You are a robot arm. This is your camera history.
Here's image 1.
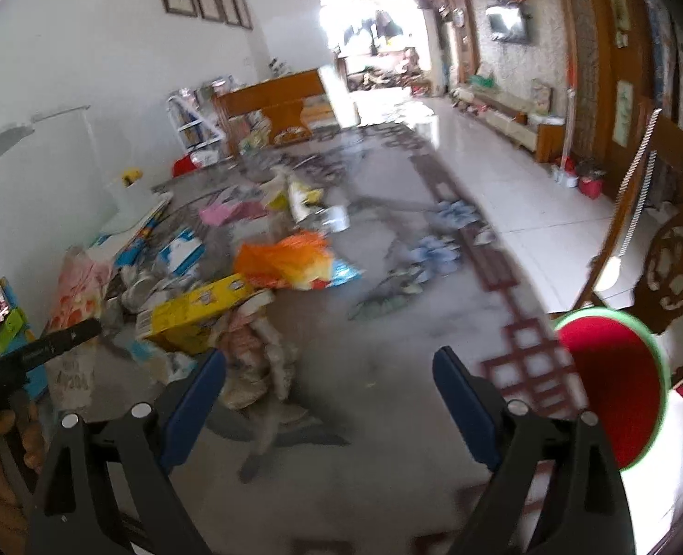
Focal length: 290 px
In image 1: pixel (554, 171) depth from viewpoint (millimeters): 1658
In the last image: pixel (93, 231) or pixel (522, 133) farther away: pixel (522, 133)
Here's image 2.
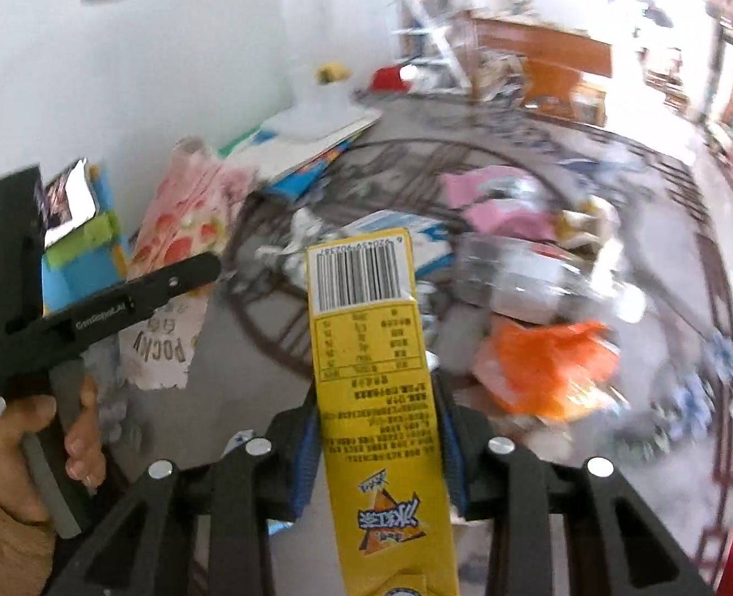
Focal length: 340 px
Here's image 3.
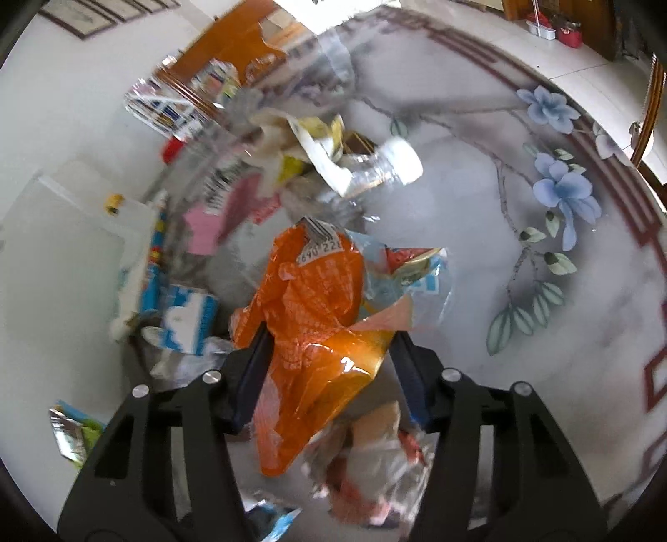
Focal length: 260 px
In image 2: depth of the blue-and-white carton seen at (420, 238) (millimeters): 248
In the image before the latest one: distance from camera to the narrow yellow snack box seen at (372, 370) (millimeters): 101
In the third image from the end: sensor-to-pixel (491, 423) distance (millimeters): 66
